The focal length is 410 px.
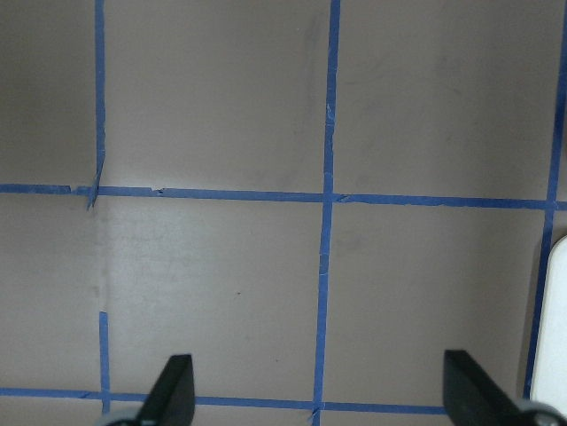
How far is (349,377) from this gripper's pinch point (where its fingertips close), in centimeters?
33.8

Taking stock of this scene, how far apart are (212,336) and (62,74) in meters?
0.321

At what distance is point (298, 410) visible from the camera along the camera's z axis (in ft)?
1.556

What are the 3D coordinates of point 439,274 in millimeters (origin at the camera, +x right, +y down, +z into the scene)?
(170, 66, 449)

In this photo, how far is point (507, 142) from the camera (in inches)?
16.83

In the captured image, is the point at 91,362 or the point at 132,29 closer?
the point at 132,29

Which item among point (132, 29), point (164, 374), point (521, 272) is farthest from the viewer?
point (521, 272)

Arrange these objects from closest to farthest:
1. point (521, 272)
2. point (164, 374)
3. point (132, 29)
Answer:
point (164, 374)
point (132, 29)
point (521, 272)

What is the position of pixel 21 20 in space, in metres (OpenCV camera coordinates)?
(-0.269, -0.198, 0.417)

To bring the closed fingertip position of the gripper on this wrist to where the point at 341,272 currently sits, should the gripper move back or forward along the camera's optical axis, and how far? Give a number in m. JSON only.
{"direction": "forward", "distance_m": 0.290}

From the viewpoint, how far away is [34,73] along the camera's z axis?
16.71 inches

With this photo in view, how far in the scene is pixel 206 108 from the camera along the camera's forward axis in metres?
0.427

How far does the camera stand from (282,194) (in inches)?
17.30

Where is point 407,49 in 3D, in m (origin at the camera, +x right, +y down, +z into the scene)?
(0.125, -0.167, 0.416)

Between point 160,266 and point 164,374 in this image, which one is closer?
point 164,374

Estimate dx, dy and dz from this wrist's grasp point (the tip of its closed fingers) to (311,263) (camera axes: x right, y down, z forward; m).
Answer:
(0.017, -0.005, 0.289)

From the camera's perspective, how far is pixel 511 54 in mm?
414

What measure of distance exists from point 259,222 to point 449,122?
0.224 meters

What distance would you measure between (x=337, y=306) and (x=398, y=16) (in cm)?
30.8

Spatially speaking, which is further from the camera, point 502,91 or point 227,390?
point 227,390

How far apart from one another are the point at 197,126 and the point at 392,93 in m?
0.204

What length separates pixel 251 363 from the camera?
18.37 inches

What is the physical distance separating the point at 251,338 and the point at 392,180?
23.4 cm

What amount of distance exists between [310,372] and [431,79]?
1.124 ft

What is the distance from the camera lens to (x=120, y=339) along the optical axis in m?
0.464

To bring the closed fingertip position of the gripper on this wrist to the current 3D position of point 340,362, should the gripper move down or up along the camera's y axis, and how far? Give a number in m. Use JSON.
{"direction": "down", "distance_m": 0.110}

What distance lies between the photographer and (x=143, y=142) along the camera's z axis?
0.433 meters
